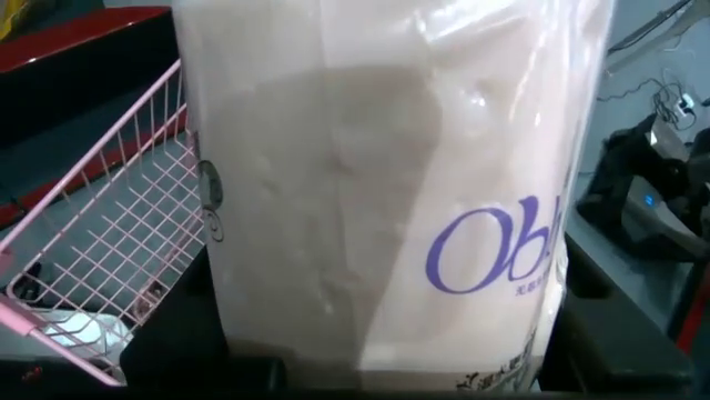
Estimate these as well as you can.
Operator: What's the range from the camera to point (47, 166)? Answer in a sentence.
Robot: I'd estimate 0.92 m.
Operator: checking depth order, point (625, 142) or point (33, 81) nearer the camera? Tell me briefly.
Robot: Point (33, 81).
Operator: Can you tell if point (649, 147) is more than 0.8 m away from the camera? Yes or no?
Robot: Yes
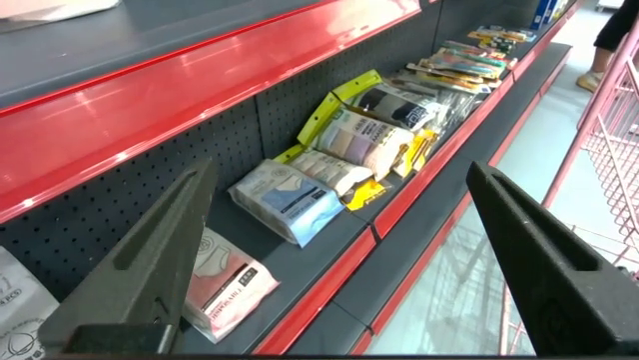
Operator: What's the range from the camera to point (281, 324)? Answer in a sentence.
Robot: I'd estimate 0.49 m.
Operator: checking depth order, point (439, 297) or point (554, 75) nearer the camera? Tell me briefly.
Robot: Point (439, 297).
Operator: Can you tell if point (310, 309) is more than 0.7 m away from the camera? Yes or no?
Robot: No
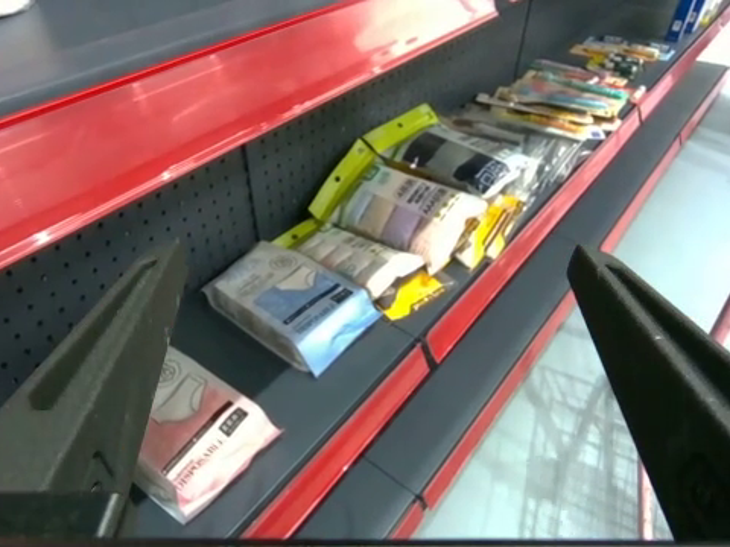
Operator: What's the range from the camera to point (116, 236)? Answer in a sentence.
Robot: I'd estimate 0.58 m.
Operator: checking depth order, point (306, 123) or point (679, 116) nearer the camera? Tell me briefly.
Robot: Point (306, 123).
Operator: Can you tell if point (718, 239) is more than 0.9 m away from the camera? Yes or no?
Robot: Yes
